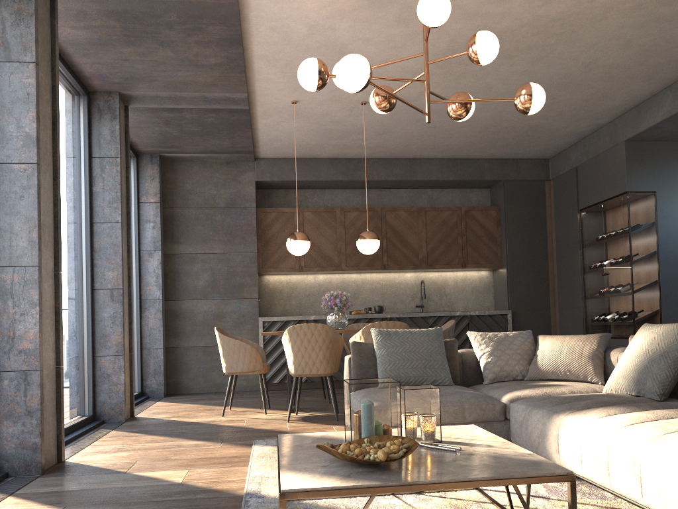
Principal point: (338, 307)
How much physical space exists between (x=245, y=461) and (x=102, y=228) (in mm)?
2860

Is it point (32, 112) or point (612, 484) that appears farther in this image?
point (32, 112)

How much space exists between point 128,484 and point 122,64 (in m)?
3.46

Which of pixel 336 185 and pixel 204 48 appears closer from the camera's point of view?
pixel 204 48

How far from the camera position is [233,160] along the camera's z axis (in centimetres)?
761

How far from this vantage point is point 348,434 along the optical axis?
231 cm

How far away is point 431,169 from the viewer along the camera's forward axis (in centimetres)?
797

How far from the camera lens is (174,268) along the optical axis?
297 inches

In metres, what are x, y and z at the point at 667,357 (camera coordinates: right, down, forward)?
(1.68, 0.25, 2.99)

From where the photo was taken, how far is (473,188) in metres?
8.54

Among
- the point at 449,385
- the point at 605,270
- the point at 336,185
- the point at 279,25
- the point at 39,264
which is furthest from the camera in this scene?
the point at 336,185

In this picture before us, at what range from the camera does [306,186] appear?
8.11 meters

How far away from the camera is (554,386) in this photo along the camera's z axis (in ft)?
12.3

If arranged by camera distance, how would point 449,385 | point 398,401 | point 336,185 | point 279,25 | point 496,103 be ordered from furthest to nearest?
1. point 336,185
2. point 496,103
3. point 279,25
4. point 449,385
5. point 398,401

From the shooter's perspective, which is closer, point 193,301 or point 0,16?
point 0,16

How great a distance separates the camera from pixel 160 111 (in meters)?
5.84

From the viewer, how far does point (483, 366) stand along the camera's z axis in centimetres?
419

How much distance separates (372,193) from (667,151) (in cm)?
368

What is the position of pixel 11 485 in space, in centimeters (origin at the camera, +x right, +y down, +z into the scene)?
(-176, 95, 314)

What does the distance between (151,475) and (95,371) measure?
230cm

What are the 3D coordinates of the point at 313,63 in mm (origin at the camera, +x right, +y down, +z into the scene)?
(-149, -1426, 3418)

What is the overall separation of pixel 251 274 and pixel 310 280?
3.09 ft

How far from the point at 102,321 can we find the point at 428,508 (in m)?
3.81
